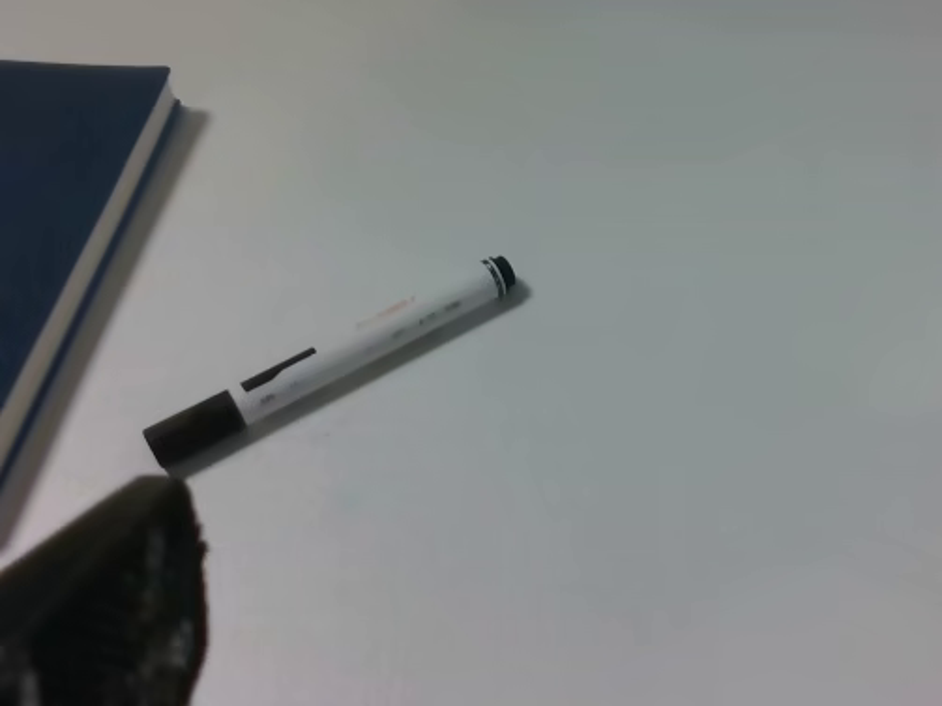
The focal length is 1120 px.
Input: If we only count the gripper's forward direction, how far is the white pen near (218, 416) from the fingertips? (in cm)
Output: 24.9 centimetres.
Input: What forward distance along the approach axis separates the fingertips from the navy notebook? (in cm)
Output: 36.3 centimetres.
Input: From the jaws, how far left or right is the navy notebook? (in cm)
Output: Left by 21.8 centimetres.
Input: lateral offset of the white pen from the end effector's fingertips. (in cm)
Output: Left by 13.6 centimetres.
